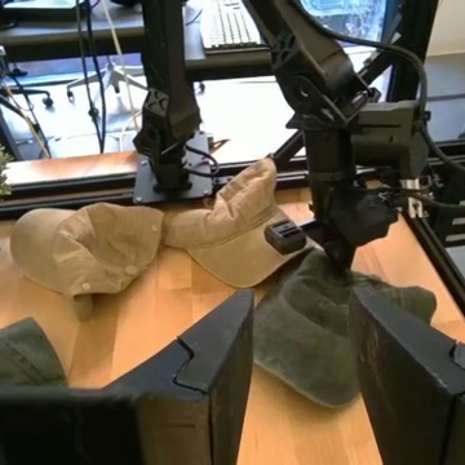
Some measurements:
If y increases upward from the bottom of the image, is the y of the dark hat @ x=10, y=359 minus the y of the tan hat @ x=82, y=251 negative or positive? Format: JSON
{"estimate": "negative"}
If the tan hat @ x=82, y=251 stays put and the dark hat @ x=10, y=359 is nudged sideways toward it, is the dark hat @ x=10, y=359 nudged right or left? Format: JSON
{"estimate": "right"}
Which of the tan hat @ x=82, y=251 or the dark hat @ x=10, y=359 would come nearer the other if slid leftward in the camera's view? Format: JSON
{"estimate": "the tan hat"}
